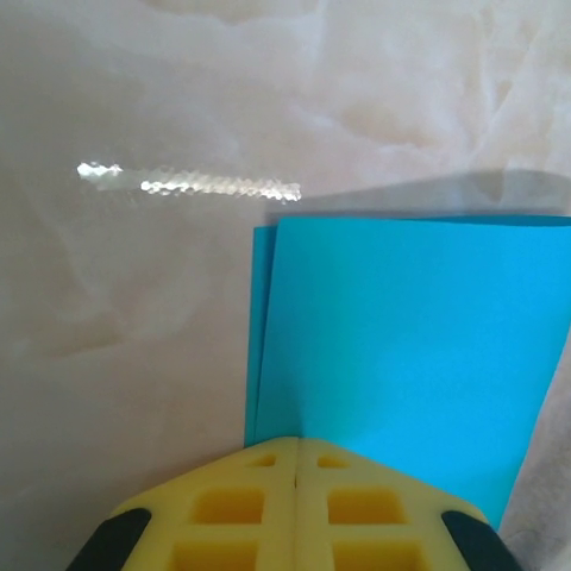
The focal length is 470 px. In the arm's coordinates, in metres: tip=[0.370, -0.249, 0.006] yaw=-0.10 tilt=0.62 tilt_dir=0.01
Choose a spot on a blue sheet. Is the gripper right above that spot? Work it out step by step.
Blue sheet: pixel (407, 338)
Spot straight below the gripper: (296, 460)
Gap right in the image ≈ 0.022 m
Gap up in the image ≈ 0.023 m
Image right, in the arm's axes = (cos(yaw), sin(yaw)) = (cos(-0.10), sin(-0.10)) = (0.995, -0.100)
Image up, in the arm's axes = (-sin(yaw), cos(yaw)) = (0.100, 0.995)
Move = gap right × image right + gap up × image up = 0.022 × (0.995, -0.100) + 0.023 × (0.100, 0.995) = (0.024, 0.021) m
Goal = tip + move = (0.370, -0.249) + (0.024, 0.021) = (0.394, -0.228) m
Distance to move = √(0.024² + 0.021²) = 0.032 m
Lined up (within 0.02 m)? 0.032 ≥ 0.02, so no
